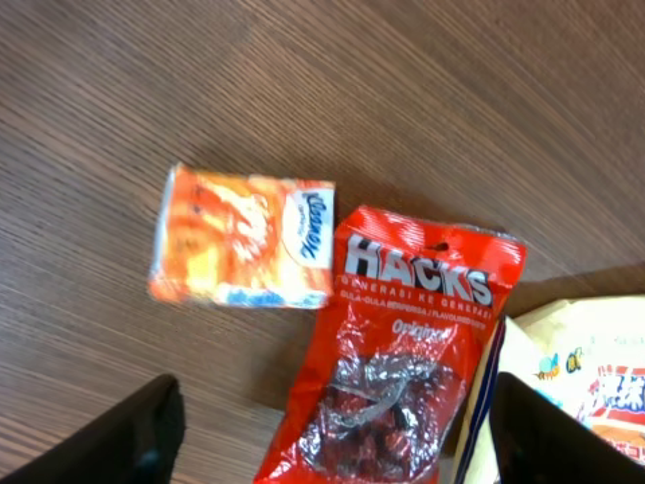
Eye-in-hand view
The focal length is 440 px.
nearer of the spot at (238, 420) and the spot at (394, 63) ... the spot at (394, 63)
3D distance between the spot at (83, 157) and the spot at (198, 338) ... 101mm
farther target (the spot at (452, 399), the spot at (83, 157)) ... the spot at (452, 399)
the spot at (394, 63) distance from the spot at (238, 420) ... 206mm
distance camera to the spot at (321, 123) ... 208mm
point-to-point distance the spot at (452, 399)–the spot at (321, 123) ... 154mm
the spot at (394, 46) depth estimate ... 204mm
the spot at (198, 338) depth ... 226mm
